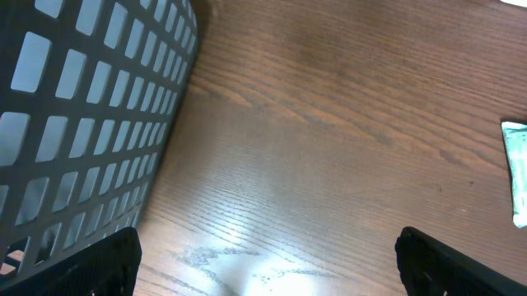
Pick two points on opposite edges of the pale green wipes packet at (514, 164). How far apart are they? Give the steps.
Real size ~ 12.4 cm
Endpoints: (514, 122), (514, 223)
Apparent size = 223 - 122 = 101 px
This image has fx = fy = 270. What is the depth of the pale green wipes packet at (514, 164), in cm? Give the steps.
Depth = focal length * real size / apparent size = 270 * 12.4 / 101 = 33.1 cm
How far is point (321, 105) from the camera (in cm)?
34.2
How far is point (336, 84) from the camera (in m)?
0.340
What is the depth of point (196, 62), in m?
0.353
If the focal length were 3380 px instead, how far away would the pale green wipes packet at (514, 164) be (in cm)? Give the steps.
Depth = focal length * real size / apparent size = 3380 * 12.4 / 101 = 415.0 cm
